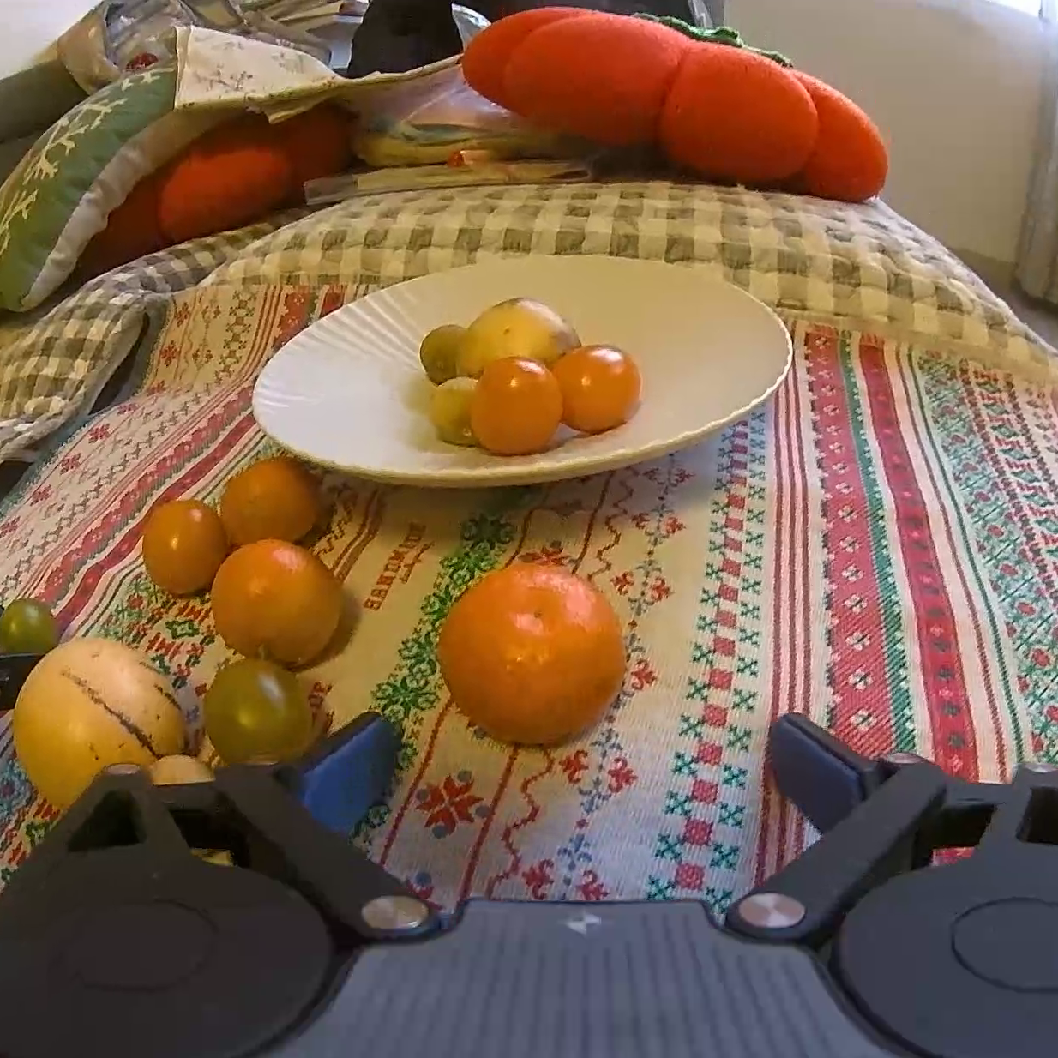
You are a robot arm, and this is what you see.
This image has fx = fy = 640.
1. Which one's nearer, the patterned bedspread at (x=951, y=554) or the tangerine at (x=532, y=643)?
tangerine
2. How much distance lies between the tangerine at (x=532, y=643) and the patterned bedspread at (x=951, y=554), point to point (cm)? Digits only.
16.3
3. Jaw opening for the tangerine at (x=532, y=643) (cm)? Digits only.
4.2
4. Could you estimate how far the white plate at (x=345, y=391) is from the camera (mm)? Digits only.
250
